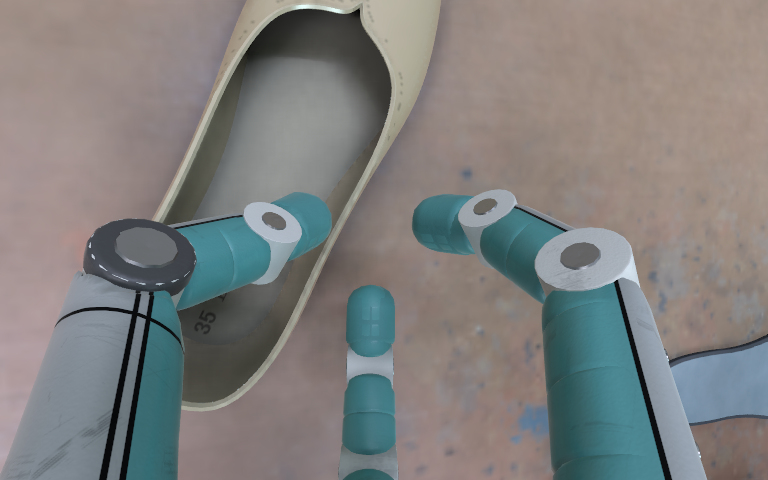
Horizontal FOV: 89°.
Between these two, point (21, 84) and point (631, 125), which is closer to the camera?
point (21, 84)

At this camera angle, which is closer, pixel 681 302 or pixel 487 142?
pixel 487 142

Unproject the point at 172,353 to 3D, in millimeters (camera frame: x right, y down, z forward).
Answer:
(-34, 18, 63)

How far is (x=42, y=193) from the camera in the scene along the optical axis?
0.15 meters

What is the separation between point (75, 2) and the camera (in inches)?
5.94

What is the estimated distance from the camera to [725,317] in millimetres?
276

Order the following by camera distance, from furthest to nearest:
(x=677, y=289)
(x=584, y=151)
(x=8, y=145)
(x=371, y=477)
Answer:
(x=677, y=289), (x=584, y=151), (x=8, y=145), (x=371, y=477)

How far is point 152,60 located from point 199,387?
0.428 feet

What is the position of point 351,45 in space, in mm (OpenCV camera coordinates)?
(-15, -90, 181)

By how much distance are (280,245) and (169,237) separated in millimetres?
27

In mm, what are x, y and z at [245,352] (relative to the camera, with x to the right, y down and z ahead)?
(-56, 45, 158)

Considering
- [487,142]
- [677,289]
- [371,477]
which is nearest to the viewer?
[371,477]

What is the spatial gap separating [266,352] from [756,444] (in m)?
0.37

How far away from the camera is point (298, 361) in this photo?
18.4 cm

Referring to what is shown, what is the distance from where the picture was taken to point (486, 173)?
0.21m

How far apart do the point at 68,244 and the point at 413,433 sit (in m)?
0.18

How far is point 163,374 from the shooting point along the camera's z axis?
5.9cm

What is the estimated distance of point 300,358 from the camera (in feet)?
0.60

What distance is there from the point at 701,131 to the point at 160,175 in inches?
12.70

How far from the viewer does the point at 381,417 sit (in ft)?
0.41

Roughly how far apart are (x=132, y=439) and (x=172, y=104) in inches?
5.92

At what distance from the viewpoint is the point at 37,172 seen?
0.15 metres

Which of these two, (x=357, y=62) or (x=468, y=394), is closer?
(x=357, y=62)
